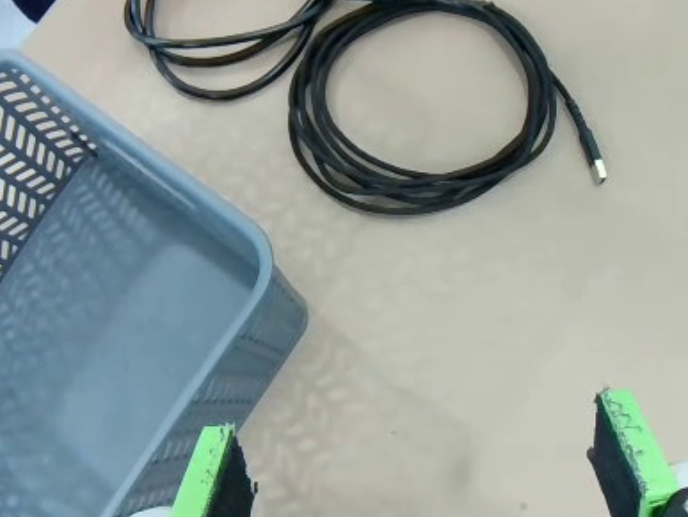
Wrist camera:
| camera range to pixel [539, 473] | 345 mm. |
| lens-to-pixel [281, 336] distance | 338 mm. |
| estimated depth of pixel [480, 482] | 350 mm. |
| pixel [336, 405] camera depth | 372 mm. |
| pixel [443, 84] compared to pixel [212, 222], nearer | Pixel [212, 222]. |
| sensor-to-pixel [628, 288] distance | 360 mm. |
